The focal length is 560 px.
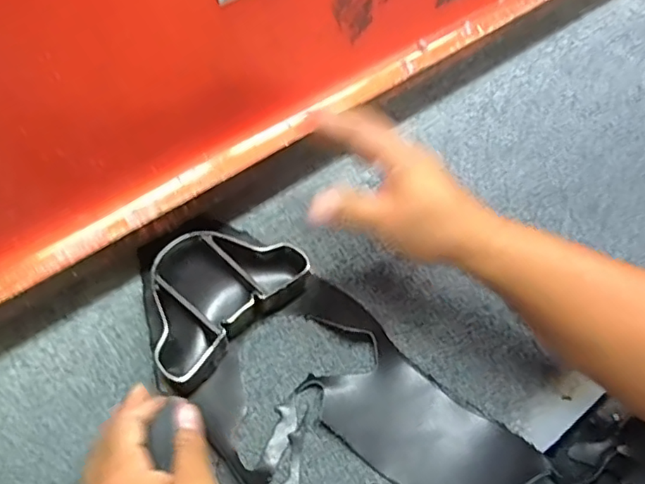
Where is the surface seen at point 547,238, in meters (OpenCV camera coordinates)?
(0.146, -0.002, 0.366)

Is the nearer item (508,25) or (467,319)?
(467,319)

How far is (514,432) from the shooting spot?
40.3cm

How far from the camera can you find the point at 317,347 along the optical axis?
43.0 centimetres

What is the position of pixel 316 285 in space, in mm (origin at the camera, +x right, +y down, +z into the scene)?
(-5, 35, 457)

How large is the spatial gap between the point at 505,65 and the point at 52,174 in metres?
0.468

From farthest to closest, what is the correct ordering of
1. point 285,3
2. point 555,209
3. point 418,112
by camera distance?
point 418,112, point 555,209, point 285,3

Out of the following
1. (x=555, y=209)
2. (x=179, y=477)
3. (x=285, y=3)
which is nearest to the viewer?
(x=179, y=477)

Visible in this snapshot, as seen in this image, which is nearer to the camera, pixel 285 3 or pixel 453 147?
pixel 285 3

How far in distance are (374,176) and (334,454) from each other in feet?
0.635

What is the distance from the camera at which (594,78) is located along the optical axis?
60.2 centimetres

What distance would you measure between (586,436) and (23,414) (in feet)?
1.374

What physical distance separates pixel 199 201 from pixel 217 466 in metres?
0.190

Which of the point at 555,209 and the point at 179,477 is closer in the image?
the point at 179,477

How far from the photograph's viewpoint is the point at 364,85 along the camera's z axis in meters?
0.487

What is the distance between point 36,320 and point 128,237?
102mm

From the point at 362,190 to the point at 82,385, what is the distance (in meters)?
0.244

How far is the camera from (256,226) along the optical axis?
0.483 meters

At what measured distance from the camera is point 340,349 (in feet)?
1.413

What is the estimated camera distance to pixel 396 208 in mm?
368

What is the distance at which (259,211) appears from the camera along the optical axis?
19.40 inches

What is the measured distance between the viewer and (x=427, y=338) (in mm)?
439

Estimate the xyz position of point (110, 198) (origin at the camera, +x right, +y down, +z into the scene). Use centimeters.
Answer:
(-14.7, -3.1, 39.0)
